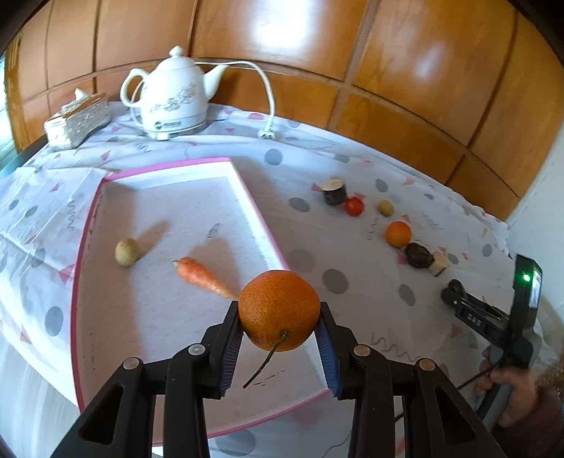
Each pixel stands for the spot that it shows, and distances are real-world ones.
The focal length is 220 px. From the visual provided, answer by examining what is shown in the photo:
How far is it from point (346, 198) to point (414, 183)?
0.228m

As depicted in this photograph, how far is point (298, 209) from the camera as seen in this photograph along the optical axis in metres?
0.294

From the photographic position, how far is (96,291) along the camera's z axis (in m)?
0.150

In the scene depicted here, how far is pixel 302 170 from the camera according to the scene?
37.7 cm

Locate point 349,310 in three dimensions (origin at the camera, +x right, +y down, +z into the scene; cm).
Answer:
(6.7, 7.9, 20.4)

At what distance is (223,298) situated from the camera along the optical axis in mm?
182

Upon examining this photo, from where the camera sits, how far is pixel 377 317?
8.04 inches

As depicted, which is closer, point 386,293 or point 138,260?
point 138,260

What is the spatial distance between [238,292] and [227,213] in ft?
0.338

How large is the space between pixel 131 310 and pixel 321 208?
10.34 inches

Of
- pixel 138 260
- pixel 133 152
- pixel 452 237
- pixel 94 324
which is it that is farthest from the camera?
pixel 452 237

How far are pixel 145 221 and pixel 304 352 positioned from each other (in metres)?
0.216

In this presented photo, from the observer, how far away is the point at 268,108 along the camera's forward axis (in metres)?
0.488

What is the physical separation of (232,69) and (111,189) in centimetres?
39.0

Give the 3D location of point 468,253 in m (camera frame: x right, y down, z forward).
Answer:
(0.405, 0.043, 0.360)

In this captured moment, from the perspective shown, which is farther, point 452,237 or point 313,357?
point 452,237

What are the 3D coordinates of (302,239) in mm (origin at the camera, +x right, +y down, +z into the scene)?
(24, 13, 257)

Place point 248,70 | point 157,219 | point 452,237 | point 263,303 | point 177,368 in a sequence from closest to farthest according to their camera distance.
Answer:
point 177,368
point 263,303
point 157,219
point 452,237
point 248,70

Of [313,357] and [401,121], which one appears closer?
[313,357]

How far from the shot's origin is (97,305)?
0.141m

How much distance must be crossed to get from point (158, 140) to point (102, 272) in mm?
296

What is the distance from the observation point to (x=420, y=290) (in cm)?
24.9

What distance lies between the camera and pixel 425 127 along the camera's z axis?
443mm
